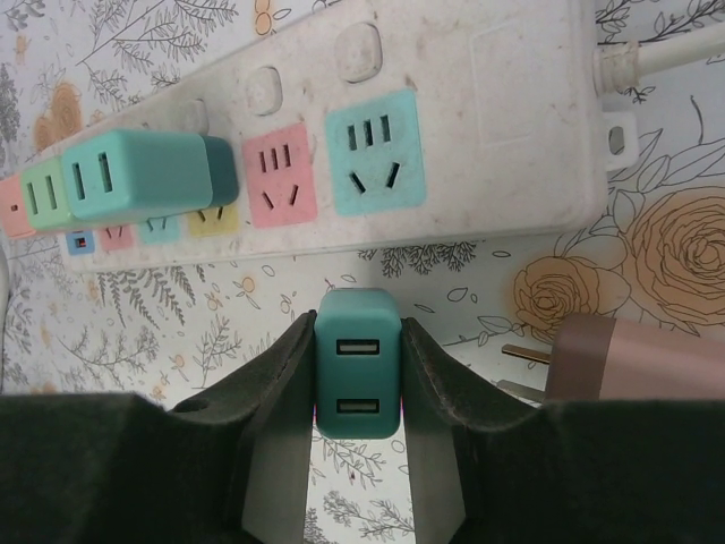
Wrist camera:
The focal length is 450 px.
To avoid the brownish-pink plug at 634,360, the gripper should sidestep left.
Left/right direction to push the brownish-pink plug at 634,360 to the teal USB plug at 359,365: left.
